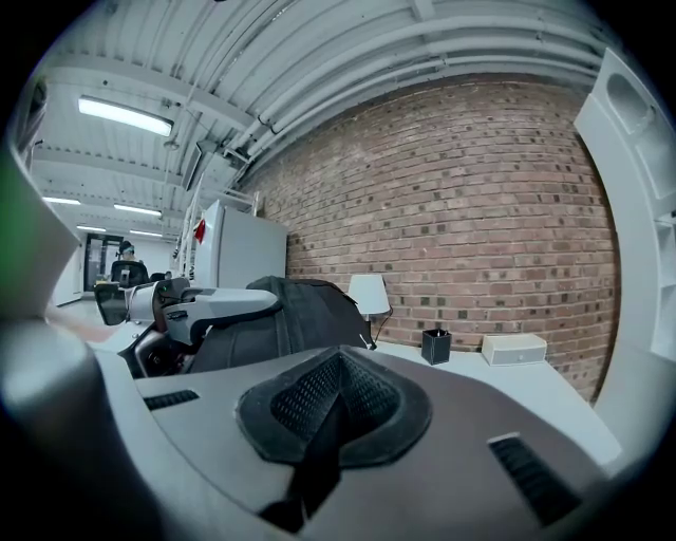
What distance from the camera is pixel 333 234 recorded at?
104.1 cm

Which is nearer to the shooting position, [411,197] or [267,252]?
[411,197]

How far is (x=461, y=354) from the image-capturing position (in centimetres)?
55.7

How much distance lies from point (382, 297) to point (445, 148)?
2.904ft

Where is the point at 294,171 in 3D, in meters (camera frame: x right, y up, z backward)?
(-0.426, 0.915, -1.339)

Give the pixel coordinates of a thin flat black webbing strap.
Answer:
(320, 449)

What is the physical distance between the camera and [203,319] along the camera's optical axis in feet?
0.39

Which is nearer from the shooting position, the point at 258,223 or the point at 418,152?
the point at 418,152

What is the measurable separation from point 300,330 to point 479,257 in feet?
2.67

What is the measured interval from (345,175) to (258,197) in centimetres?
105.5

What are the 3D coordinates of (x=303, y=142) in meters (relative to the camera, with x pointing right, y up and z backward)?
(-0.354, 1.255, -1.318)

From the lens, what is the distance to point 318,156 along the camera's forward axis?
117.9 centimetres

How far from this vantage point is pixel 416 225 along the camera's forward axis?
0.76 m

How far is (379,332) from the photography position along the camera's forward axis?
2.721 feet

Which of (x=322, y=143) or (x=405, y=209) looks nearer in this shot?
(x=405, y=209)

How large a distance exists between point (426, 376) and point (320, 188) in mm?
1271

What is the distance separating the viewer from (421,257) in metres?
0.74

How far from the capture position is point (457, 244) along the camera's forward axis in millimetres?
645
